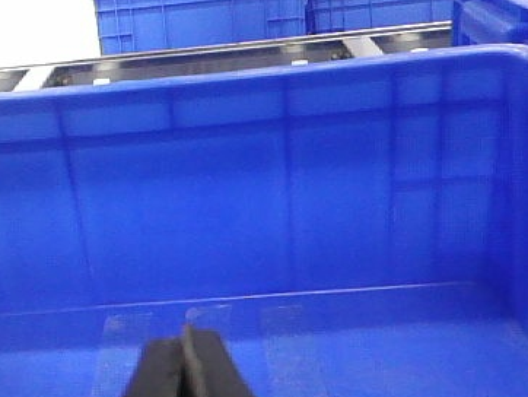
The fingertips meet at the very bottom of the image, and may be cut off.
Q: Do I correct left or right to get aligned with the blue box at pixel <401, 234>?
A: From what I can see, right.
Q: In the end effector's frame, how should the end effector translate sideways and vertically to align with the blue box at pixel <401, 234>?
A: It's 14.6 centimetres right and 12.0 centimetres down.
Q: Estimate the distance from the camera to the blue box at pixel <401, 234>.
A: Around 47.0 centimetres.
